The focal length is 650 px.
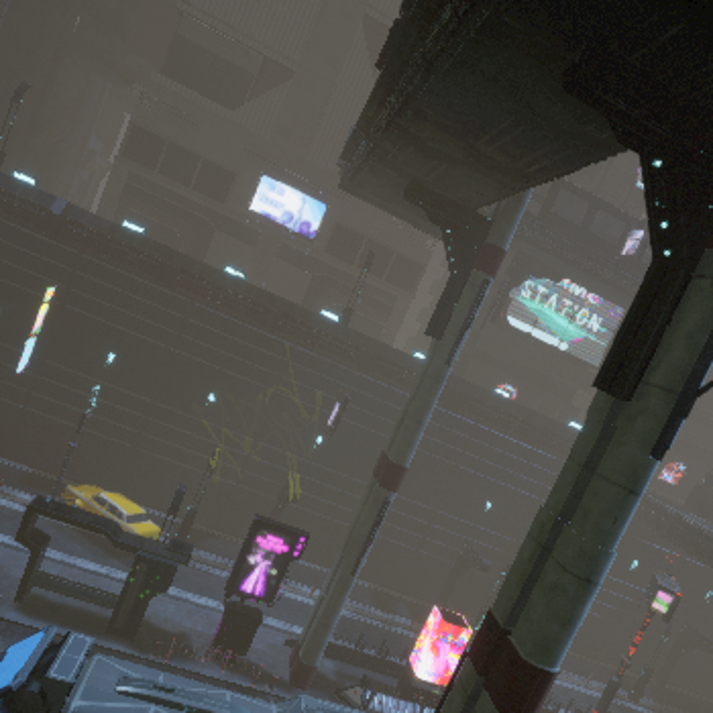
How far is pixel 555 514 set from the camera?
482 inches

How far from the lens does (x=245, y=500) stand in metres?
38.4

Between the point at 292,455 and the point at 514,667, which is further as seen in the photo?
the point at 292,455

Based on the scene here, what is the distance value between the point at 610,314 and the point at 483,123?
38451 millimetres

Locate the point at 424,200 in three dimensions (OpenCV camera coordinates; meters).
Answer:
(2.61, -5.61, 24.82)

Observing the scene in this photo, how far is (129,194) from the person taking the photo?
50.7 meters

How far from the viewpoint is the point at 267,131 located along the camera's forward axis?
51404mm

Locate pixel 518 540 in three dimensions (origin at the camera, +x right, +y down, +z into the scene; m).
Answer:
(10.67, 12.18, 40.94)

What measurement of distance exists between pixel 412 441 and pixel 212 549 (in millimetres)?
16529

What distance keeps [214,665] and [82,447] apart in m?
17.1

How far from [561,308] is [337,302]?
57.8ft

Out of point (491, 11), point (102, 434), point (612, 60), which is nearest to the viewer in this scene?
point (612, 60)

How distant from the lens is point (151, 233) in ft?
168

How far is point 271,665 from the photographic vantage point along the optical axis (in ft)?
86.8

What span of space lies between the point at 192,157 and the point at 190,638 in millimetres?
36337

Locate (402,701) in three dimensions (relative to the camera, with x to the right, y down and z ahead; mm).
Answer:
(1960, 14734, 26119)

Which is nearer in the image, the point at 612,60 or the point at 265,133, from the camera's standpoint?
the point at 612,60

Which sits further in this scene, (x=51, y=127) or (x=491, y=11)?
(x=51, y=127)

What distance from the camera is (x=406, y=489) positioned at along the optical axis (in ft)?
130

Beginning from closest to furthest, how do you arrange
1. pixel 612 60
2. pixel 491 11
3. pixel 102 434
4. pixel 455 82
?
pixel 612 60, pixel 491 11, pixel 455 82, pixel 102 434

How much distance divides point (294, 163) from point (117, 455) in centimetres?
2820

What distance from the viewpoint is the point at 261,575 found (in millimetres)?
25444

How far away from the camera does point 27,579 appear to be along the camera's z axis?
24.2 metres
